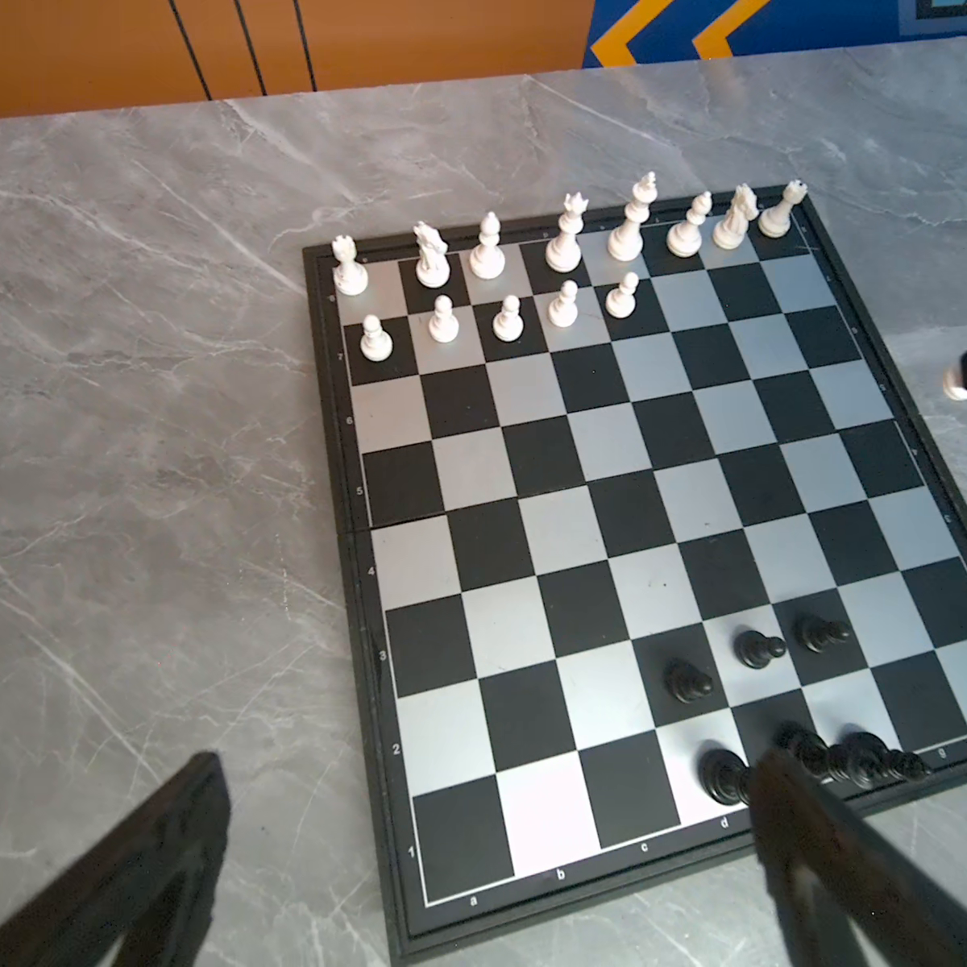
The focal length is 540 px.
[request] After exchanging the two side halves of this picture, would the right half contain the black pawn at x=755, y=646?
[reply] no
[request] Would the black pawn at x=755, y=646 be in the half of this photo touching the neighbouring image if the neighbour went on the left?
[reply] no
